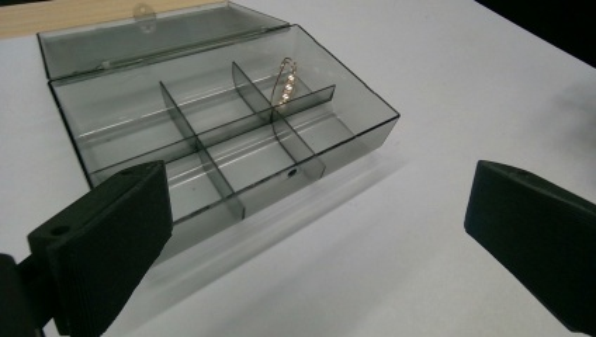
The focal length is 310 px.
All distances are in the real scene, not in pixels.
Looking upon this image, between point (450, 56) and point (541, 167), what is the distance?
159 millimetres

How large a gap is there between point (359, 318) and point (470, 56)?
1.099 feet

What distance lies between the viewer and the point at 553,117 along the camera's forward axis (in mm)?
316

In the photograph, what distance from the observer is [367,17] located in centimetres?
37.7

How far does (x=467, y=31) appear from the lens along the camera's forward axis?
0.398 metres

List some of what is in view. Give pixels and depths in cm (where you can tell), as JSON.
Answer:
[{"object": "box", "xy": [211, 132], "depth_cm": 20.0}, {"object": "bracelet", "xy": [288, 83]}]

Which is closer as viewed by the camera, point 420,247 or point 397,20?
point 420,247

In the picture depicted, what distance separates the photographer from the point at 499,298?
0.187m

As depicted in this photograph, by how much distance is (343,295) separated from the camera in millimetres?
174

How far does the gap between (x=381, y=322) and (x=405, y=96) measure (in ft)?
0.679

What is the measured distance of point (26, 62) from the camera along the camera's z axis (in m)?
0.245

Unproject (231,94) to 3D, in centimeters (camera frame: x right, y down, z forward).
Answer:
(-5.6, -6.2, 25.6)

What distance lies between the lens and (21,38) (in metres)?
0.260

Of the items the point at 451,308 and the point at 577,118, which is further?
the point at 577,118

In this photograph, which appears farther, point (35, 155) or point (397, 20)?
point (397, 20)

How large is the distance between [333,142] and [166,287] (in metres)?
0.151

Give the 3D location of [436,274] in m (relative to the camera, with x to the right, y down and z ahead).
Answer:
(0.087, 0.066, 0.190)

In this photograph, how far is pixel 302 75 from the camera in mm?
276
